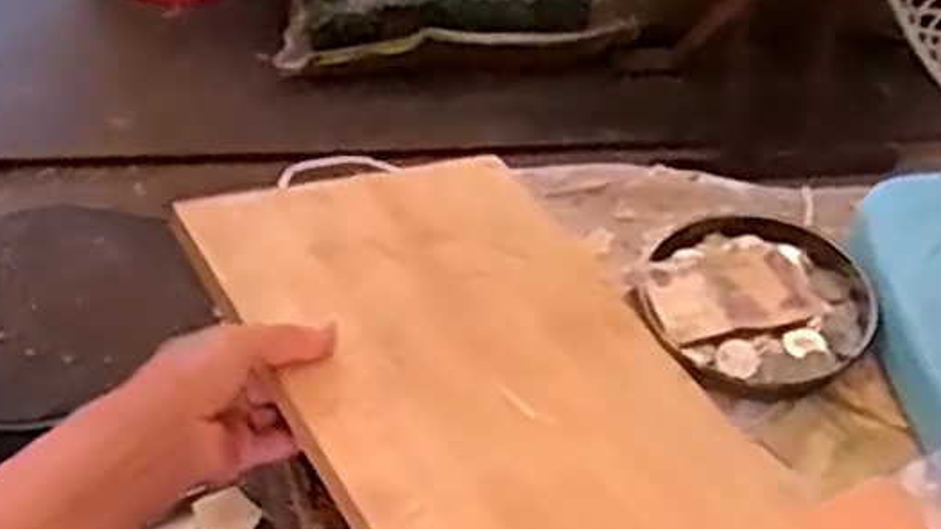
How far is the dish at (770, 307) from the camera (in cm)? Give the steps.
Opposite edges: (635, 304), (877, 304)
True size ≈ 14.4 cm
Size in the image = 877 - 635 = 242 px
Focal length ≈ 1160 px
Depth = focal length × true size / size in the image = 1160 × 14.4 / 242 = 69.0 cm
